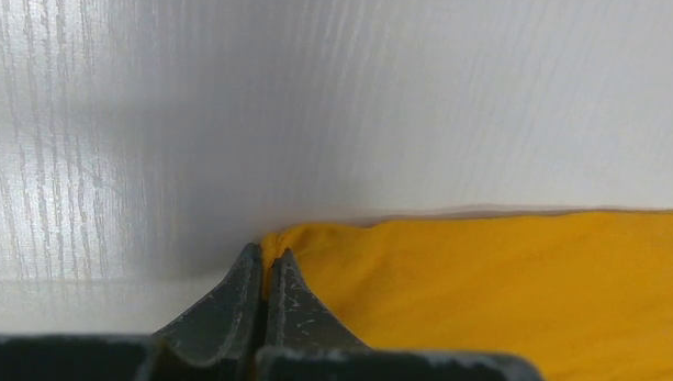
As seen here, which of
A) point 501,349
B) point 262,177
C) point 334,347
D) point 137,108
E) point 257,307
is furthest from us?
point 501,349

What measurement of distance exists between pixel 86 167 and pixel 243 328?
0.072 m

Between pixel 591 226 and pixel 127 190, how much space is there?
0.173 metres

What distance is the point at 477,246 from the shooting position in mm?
180

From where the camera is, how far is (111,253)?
5.29 inches

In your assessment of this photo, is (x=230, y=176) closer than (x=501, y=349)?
Yes

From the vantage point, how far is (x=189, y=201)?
0.136m

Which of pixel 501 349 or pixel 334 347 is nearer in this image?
pixel 334 347

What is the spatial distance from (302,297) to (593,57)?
0.420ft

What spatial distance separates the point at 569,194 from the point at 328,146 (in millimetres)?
100

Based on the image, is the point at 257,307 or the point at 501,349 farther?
the point at 501,349

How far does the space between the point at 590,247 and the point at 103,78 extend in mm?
189

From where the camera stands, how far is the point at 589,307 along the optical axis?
0.709ft

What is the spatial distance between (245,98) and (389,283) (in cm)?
8.6

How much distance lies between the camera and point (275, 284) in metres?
0.108

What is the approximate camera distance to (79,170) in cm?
12.2

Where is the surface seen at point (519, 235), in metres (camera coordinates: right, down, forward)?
(0.068, 0.017, 0.185)

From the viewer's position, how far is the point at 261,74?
5.03 inches

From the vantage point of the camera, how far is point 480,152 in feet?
0.536

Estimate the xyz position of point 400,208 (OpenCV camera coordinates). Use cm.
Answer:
(2.1, 0.6, 16.2)

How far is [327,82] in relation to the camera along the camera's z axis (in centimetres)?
13.5

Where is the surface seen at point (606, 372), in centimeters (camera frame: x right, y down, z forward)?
(13.2, 8.9, 24.1)

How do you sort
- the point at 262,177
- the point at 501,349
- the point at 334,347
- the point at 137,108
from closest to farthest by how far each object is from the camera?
the point at 334,347, the point at 137,108, the point at 262,177, the point at 501,349
